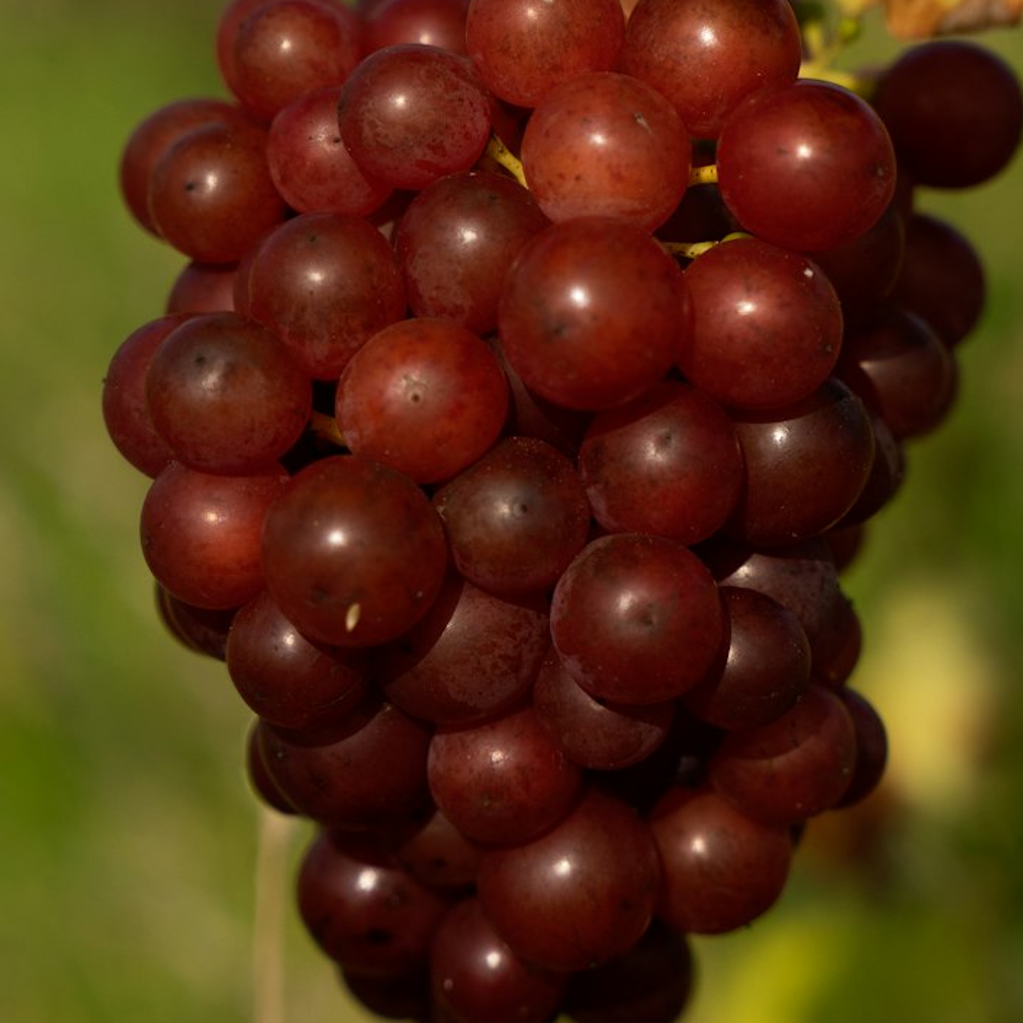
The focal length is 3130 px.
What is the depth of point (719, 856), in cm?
28.8
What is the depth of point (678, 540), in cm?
27.0
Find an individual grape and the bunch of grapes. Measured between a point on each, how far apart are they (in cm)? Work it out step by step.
Individual grape: pixel (591, 314), depth ≈ 25.6 cm
Bunch of grapes: pixel (540, 444), depth ≈ 27.5 cm
Gap across the image ≈ 1.3 cm
Depth gap = 27.5 - 25.6 = 1.9 cm
Total distance = sqrt(gap across the image^2 + depth gap^2) = sqrt(1.3^2 + 1.9^2) = 2.3 cm
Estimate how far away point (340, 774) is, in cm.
28.1
